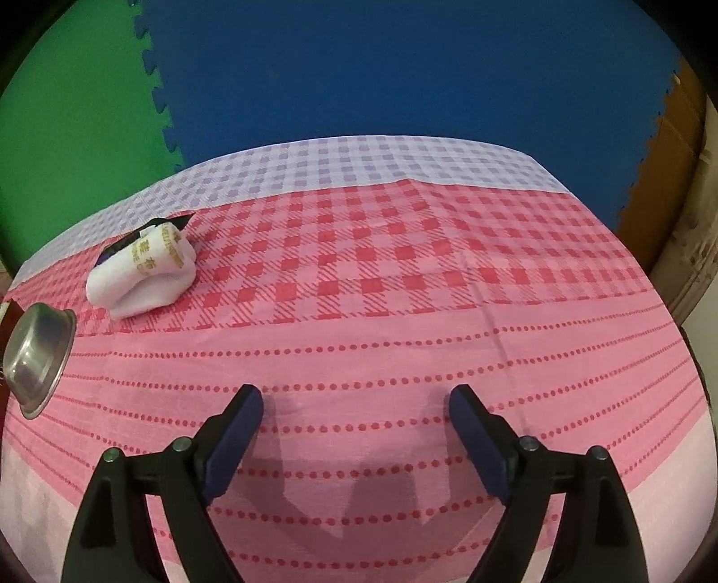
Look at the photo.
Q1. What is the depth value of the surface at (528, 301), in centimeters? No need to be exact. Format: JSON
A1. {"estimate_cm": 15}

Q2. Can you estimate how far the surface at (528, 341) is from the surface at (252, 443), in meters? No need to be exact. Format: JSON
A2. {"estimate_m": 0.15}

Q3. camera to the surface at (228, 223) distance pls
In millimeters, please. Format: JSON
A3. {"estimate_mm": 225}

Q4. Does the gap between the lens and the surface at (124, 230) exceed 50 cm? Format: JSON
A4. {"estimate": false}

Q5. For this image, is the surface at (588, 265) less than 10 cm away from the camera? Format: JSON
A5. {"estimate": false}

